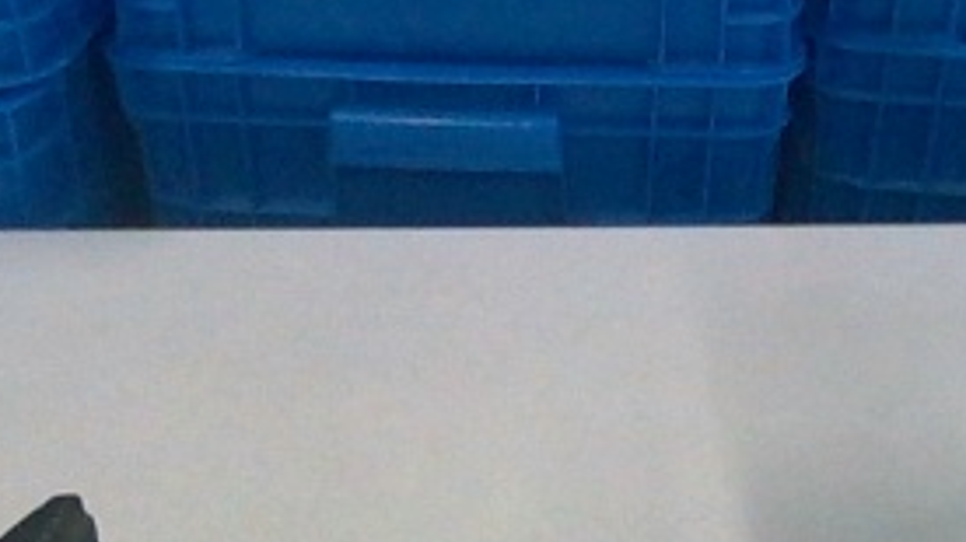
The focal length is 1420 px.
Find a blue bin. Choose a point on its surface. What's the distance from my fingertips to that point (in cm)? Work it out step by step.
Where the fingertips would meet: pixel (691, 516), depth ≈ 10.0 cm
Blue bin: pixel (250, 141), depth ≈ 65.3 cm
Forward = object depth - fingertip depth = 65.3 - 10.0 = 55.3 cm
Right of the fingertips ≈ -15.5 cm
Down from the fingertips ≈ -4.8 cm
Distance = sqrt(forward^2 + right^2 + down^2) = sqrt(55.3^2 + (-15.5)^2 + (-4.8)^2) = 57.6 cm
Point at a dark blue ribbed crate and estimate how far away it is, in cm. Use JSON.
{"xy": [904, 134], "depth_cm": 68.2}
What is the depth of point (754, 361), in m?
0.53
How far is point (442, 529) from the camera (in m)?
0.45
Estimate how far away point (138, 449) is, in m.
0.49
